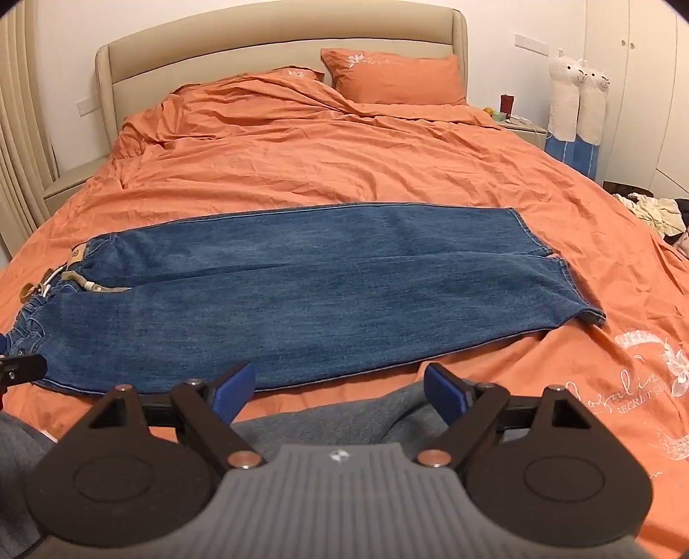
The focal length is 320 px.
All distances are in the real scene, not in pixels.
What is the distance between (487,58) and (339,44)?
0.94m

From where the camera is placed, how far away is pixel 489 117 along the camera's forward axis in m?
1.17

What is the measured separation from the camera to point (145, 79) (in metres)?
1.12

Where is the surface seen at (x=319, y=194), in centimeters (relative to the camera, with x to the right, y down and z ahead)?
(-4.3, -19.5, 65.1)

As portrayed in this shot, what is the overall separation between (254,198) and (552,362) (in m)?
0.61

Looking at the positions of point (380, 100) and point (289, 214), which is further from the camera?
point (380, 100)

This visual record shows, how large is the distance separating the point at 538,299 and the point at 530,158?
698 millimetres

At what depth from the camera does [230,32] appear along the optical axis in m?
1.10

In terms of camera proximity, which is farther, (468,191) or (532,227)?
(468,191)

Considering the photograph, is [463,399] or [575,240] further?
[575,240]

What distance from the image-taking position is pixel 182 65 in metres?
1.14

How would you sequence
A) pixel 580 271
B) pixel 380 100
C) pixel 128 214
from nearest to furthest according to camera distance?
pixel 580 271
pixel 128 214
pixel 380 100

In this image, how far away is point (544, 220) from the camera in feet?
1.88

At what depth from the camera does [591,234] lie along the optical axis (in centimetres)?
52.7

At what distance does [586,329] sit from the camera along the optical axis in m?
0.35

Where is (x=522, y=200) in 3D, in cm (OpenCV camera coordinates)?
(41.5, -20.1, 63.2)

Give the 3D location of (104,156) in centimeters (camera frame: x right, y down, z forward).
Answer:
(-133.1, -74.6, 135.1)

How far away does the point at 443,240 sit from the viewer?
0.52m

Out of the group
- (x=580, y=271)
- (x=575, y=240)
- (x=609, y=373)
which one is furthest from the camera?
(x=575, y=240)

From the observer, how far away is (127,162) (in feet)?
3.03

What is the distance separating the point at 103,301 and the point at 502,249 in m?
0.64

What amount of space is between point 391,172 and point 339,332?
0.48 metres

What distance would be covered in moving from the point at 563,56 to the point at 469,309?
78.23 inches
